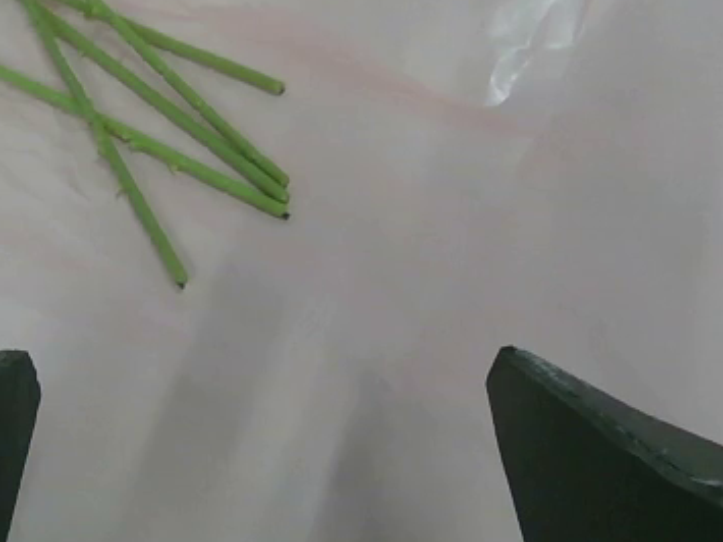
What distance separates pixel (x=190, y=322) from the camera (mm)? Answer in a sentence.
Looking through the camera, pixel (x=190, y=322) is about 246mm away.
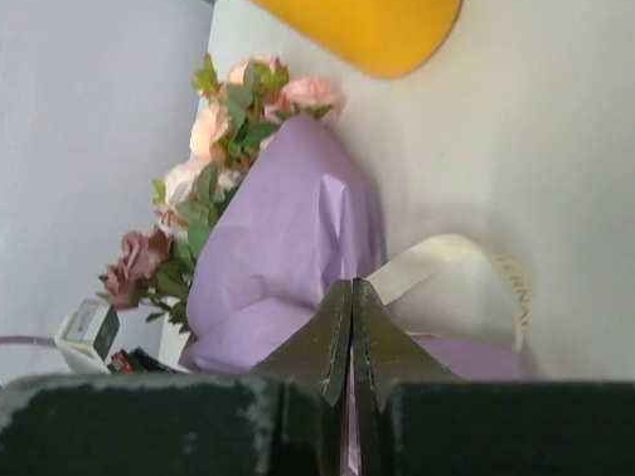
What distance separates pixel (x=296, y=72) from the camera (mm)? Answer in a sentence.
Looking through the camera, pixel (x=296, y=72) is about 559mm away.
